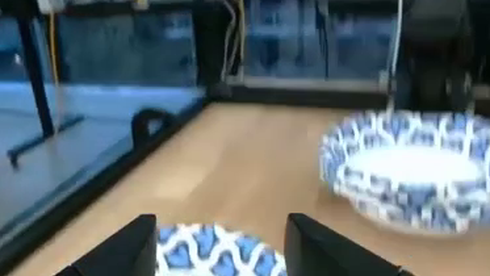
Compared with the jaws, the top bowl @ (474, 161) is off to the right.
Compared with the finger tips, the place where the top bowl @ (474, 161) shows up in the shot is higher.
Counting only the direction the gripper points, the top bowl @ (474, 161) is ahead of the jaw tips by 0.305 meters.
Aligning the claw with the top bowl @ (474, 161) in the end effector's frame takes 0.282 meters to the right and 0.092 meters down.
